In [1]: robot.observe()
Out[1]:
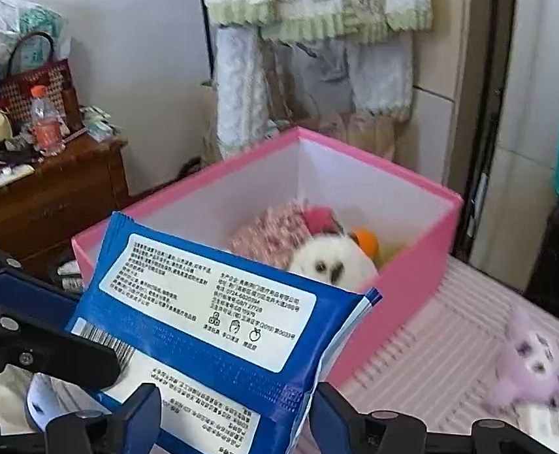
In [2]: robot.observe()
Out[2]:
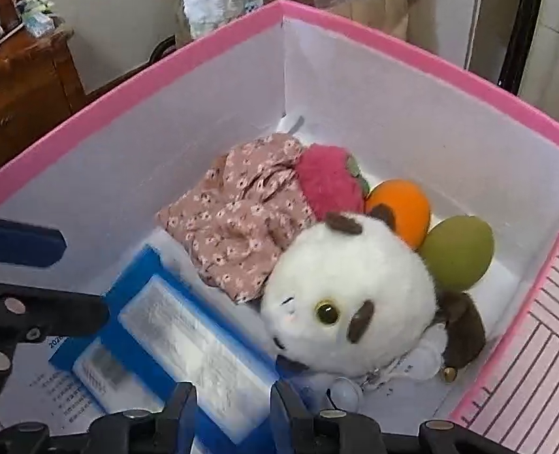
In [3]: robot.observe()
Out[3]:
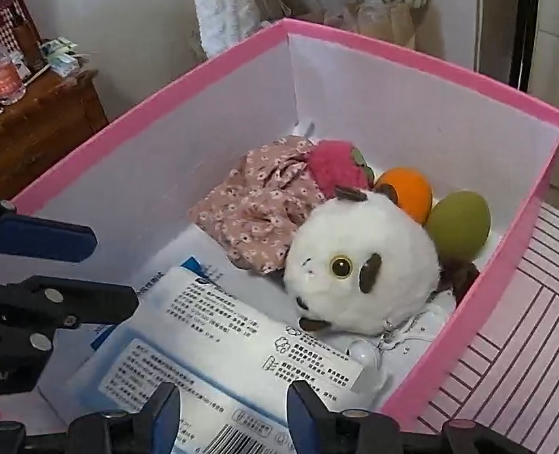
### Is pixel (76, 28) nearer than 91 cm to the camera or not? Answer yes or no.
no

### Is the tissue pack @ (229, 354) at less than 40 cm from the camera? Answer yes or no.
yes

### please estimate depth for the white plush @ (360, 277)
The camera is 23 cm from the white plush @ (360, 277).

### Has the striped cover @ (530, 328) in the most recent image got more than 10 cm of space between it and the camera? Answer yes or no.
yes

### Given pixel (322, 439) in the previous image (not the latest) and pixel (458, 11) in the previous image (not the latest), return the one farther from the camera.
pixel (458, 11) in the previous image (not the latest)

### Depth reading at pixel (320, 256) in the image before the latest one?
It's about 21 cm away.

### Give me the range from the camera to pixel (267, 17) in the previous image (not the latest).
Roughly 28 cm.

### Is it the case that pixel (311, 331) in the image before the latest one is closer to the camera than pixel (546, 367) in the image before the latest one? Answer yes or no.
yes

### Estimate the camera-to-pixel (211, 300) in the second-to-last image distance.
The camera is 27 cm from pixel (211, 300) in the second-to-last image.

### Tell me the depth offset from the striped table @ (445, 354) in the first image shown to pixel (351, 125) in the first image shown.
I'd say 87 cm.

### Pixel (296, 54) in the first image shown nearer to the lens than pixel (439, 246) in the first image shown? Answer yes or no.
no

